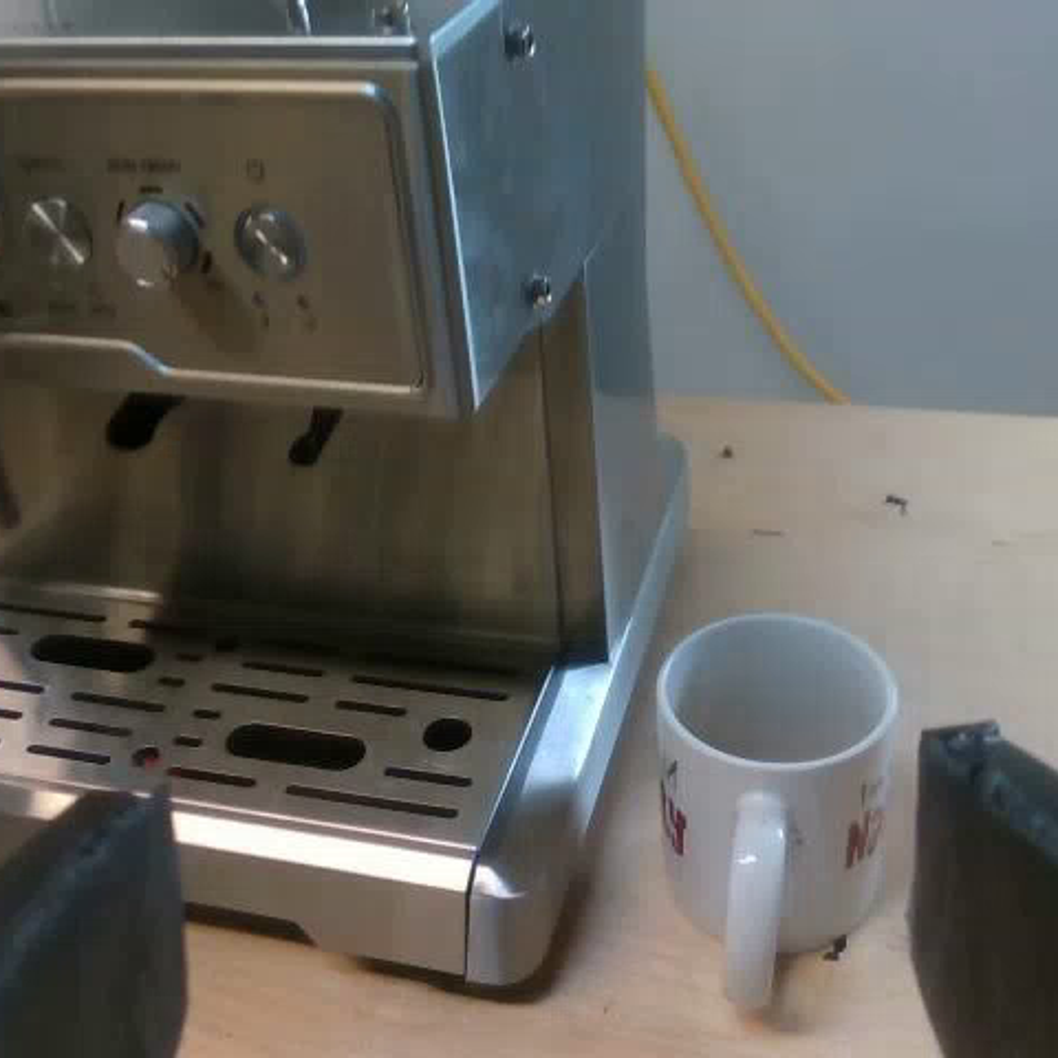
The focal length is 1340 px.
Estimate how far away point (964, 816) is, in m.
0.10
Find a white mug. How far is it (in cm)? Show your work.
Pixel: (779, 706)
Opposite edges: (662, 812), (882, 812)
Size in the image = 882 - 662 = 220 px
True size ≈ 7.6 cm
Distance from the camera = focal length * true size / size in the image = 1340 * 7.6 / 220 = 46.3 cm
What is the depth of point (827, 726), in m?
0.50
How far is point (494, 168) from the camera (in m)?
0.36
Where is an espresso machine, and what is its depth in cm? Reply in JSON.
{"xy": [241, 303], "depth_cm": 36.5}
